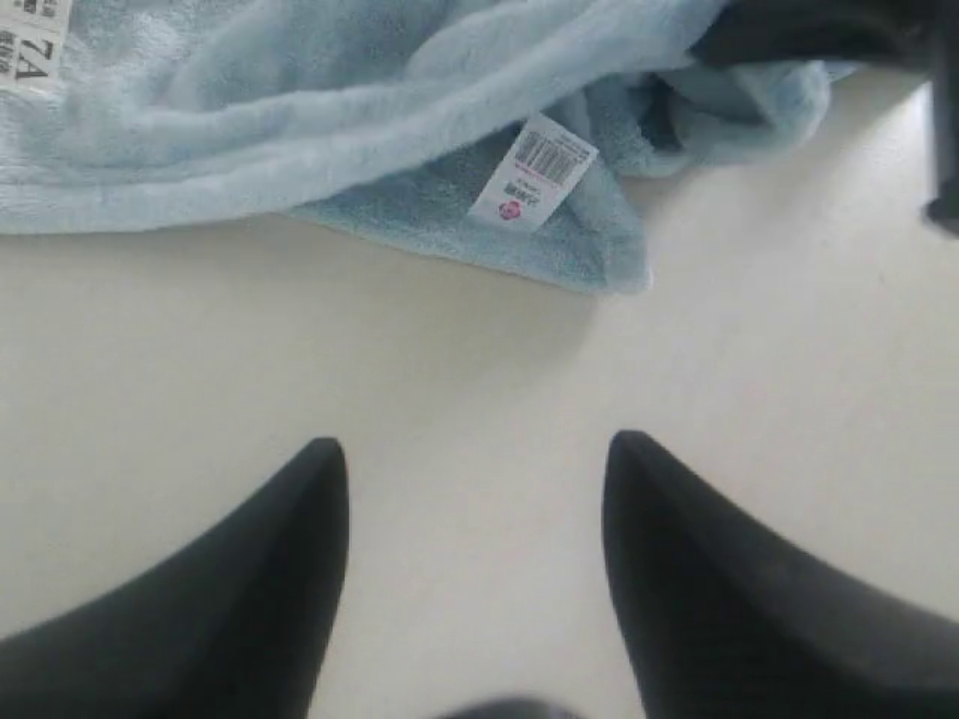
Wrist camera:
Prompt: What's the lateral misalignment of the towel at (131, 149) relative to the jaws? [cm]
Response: 12.7 cm to the left to line up with the towel.

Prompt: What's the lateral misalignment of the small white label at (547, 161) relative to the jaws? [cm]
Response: 2.3 cm to the right to line up with the small white label at (547, 161).

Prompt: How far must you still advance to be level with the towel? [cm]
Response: About 17.4 cm, forward only.

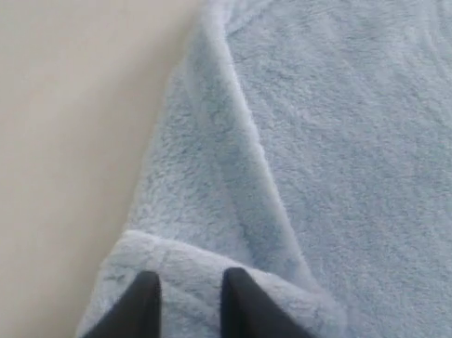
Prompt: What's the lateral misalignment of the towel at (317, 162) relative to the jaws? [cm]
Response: 5.6 cm to the right to line up with the towel.

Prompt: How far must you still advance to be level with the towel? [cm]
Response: About 10.1 cm, forward only.

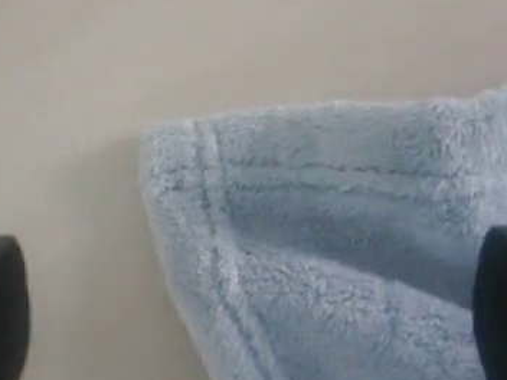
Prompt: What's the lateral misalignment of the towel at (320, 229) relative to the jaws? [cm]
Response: 1.7 cm to the right to line up with the towel at (320, 229).

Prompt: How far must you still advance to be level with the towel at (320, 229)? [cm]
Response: About 7.3 cm, forward only.

